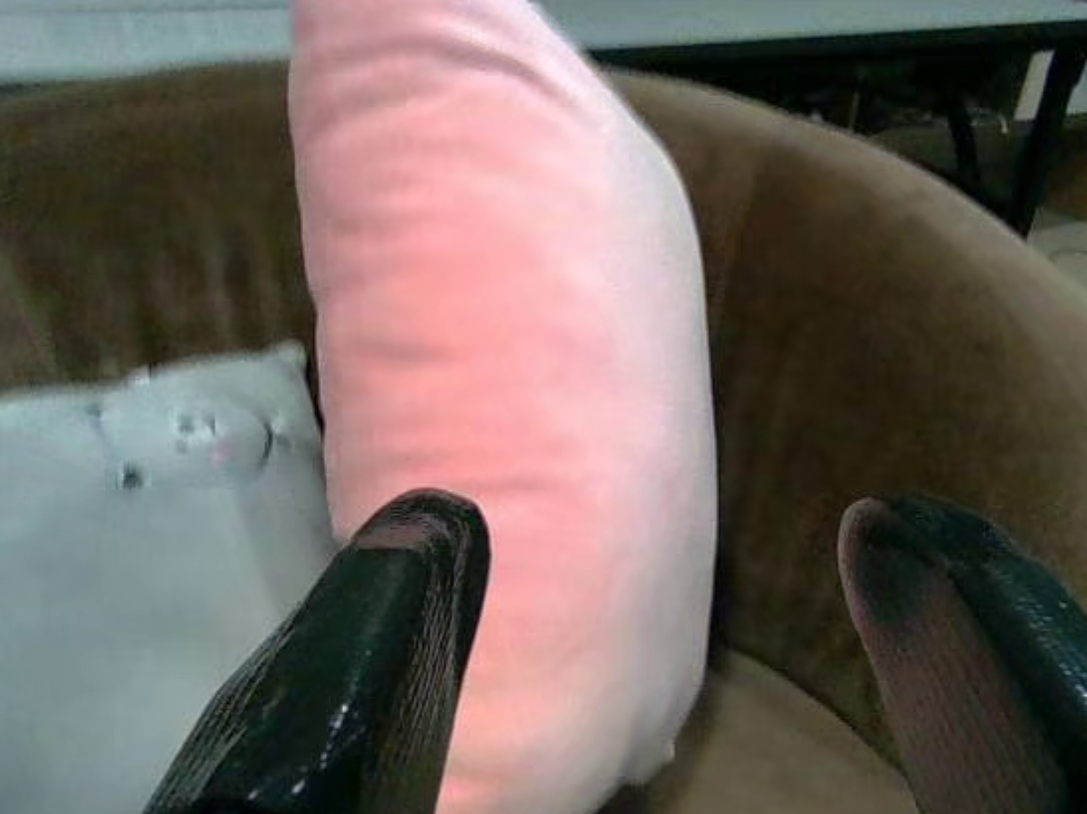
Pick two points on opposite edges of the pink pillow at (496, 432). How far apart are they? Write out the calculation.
True span ≈ 17.5 cm
Edge pixels: (326, 449), (709, 411)
Apparent span = √((709 − 326)² + (449 − 411)²) = 385 px
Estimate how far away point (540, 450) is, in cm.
31.6
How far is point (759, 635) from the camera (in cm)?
56.9
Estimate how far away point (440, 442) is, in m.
0.312
